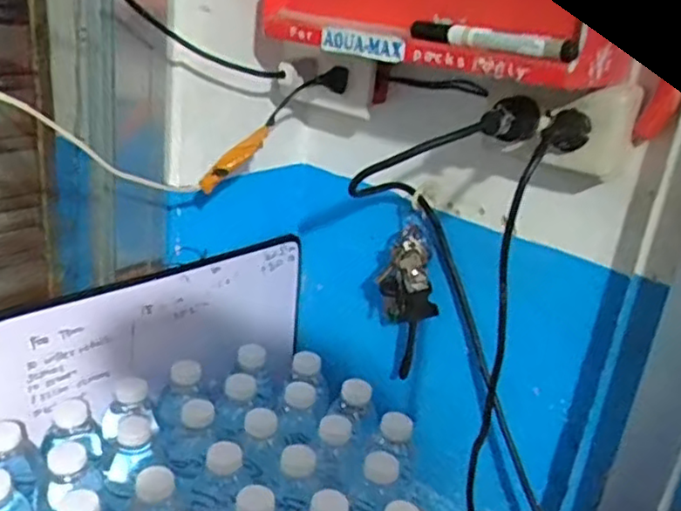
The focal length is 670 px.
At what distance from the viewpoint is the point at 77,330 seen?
2.153ft

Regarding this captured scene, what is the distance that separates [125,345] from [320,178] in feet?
0.987

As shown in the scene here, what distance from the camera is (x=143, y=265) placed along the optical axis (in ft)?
2.313

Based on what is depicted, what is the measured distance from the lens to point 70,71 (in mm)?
736

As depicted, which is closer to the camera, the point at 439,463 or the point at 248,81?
the point at 248,81

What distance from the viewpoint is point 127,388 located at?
2.202ft

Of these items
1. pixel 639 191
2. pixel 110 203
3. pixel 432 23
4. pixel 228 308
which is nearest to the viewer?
pixel 432 23

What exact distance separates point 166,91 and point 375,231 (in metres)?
0.285

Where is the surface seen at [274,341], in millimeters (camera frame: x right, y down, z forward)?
(-87, 113, 879)

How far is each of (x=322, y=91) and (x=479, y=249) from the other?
0.237 m

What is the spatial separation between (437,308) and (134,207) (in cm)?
33.6

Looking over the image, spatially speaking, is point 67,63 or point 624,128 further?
point 67,63

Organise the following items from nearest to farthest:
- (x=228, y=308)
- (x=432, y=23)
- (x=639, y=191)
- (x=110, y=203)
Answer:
(x=432, y=23)
(x=639, y=191)
(x=110, y=203)
(x=228, y=308)

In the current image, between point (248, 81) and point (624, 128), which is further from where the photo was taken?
point (248, 81)

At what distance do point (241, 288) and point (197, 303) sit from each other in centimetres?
6.5

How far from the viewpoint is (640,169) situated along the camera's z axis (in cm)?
60.8

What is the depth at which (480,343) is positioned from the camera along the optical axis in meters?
0.719

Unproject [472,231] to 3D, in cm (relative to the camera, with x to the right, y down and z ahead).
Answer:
(13.6, -2.5, 68.9)

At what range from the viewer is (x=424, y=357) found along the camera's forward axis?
76.3 cm

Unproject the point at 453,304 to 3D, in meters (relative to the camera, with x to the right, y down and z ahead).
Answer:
(0.124, 0.054, 0.730)

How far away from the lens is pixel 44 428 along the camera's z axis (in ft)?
2.145

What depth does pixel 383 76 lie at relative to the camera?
0.723 meters

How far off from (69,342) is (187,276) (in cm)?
14.0
